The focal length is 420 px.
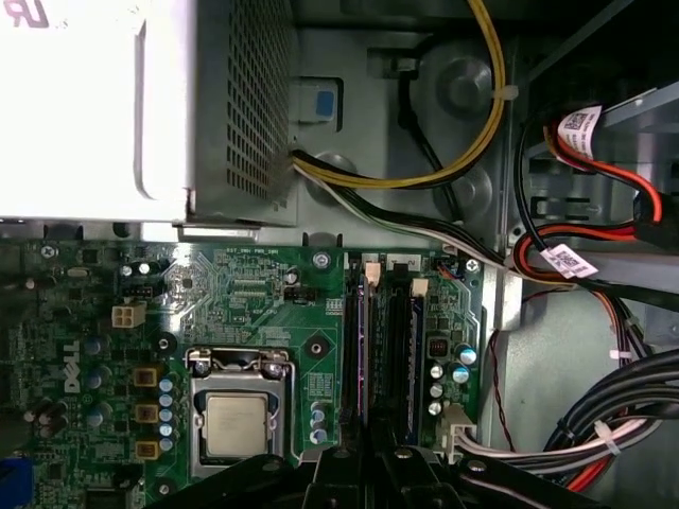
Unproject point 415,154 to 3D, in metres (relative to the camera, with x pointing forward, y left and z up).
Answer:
(0.209, -0.038, 0.053)

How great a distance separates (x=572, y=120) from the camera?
144 millimetres

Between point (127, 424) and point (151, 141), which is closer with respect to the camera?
point (151, 141)

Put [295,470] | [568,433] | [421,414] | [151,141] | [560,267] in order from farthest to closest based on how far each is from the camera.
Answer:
1. [421,414]
2. [568,433]
3. [560,267]
4. [295,470]
5. [151,141]

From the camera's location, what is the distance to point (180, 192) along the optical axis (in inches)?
2.39

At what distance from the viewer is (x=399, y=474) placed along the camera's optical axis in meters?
0.096

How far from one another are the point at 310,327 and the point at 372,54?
138 millimetres

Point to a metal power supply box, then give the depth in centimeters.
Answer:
(128, 106), 6.0 centimeters

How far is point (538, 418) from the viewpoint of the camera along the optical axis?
8.79 inches

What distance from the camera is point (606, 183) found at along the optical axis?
206 millimetres

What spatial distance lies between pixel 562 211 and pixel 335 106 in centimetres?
12.4

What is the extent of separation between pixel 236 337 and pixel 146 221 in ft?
0.497

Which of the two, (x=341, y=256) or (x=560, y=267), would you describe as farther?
(x=341, y=256)

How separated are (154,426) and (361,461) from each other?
145 mm

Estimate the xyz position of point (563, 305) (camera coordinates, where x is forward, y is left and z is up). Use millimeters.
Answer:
(219, -119, -24)

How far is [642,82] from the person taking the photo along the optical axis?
126 millimetres

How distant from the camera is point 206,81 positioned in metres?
0.065

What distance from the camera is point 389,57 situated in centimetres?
20.6

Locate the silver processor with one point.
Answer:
[236,423]
